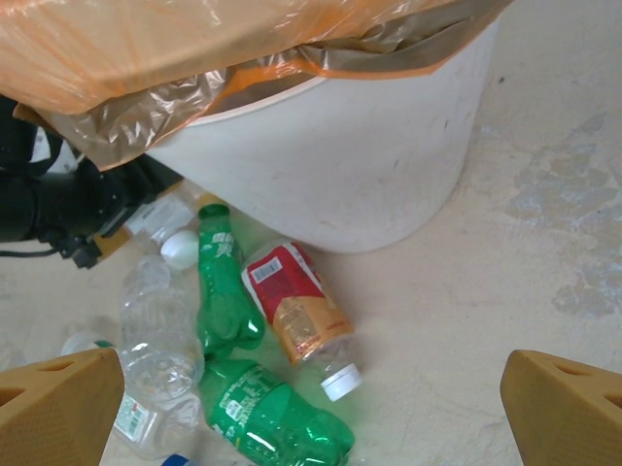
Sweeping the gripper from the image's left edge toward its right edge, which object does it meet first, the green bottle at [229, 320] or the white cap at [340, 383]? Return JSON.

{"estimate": "the green bottle"}

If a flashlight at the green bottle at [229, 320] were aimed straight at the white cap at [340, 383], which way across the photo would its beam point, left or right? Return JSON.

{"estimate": "right"}

